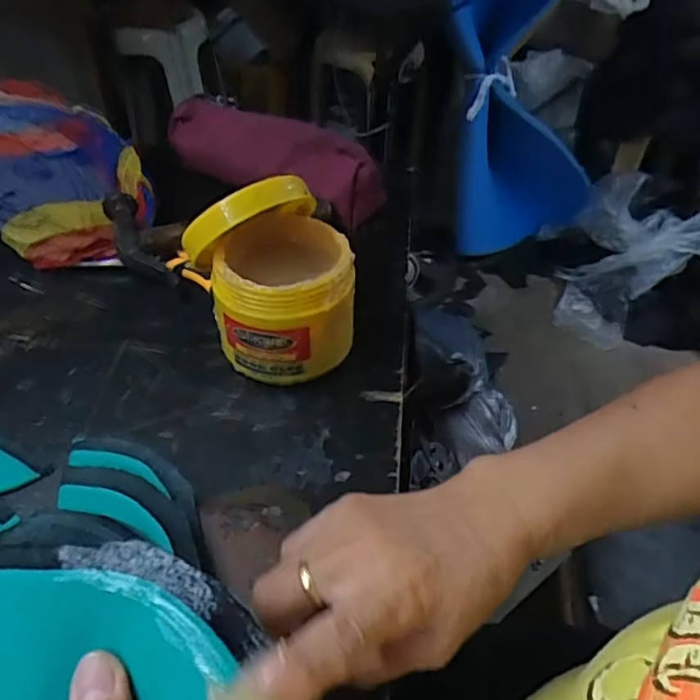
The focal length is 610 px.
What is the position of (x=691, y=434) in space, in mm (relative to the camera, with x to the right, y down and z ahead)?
(178, 44, 319)

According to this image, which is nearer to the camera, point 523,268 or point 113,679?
point 113,679

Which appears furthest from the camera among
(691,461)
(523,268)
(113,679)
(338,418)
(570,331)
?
(523,268)

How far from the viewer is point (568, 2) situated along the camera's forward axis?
161.0 cm

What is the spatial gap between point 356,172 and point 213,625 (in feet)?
1.422

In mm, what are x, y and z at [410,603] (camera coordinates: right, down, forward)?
(24, 99, 239)

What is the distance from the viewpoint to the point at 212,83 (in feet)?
6.247

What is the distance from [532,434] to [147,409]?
105.9 cm

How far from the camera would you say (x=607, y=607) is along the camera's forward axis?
0.558 metres

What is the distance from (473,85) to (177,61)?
830 mm

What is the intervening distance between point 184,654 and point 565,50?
2.041 meters

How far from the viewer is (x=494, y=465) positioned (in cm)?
31.3

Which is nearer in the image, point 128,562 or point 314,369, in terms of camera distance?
point 128,562

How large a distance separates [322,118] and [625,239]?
3.938ft

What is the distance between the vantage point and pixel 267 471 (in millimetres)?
387

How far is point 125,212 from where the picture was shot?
1.725 feet

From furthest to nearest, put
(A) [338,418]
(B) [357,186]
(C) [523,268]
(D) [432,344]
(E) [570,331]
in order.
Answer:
(C) [523,268], (E) [570,331], (D) [432,344], (B) [357,186], (A) [338,418]

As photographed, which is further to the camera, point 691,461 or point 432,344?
point 432,344

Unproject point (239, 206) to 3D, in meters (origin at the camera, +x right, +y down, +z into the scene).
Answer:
(-0.068, -0.088, 0.375)

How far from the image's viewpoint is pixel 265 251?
43.1cm

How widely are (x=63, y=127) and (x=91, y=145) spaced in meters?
0.031

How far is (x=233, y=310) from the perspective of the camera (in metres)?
0.390

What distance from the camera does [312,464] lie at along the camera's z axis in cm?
38.7
